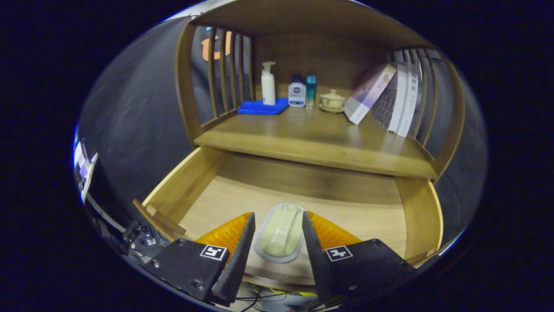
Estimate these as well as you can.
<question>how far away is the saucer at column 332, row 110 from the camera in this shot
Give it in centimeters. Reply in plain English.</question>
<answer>The saucer at column 332, row 110 has a depth from the camera of 40.0 centimeters.</answer>
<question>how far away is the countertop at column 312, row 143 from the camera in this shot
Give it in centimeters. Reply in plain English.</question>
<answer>The countertop at column 312, row 143 has a depth from the camera of 24.1 centimeters.</answer>
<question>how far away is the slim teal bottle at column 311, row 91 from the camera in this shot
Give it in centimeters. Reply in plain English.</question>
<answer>The slim teal bottle at column 311, row 91 has a depth from the camera of 41.5 centimeters.</answer>
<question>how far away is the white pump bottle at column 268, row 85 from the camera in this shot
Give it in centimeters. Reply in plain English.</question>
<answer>The white pump bottle at column 268, row 85 has a depth from the camera of 39.4 centimeters.</answer>
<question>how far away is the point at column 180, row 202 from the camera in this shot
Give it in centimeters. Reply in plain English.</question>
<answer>The point at column 180, row 202 has a depth from the camera of 21.3 centimeters.</answer>
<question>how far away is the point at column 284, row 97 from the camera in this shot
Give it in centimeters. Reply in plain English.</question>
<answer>The point at column 284, row 97 has a depth from the camera of 48.4 centimeters.</answer>
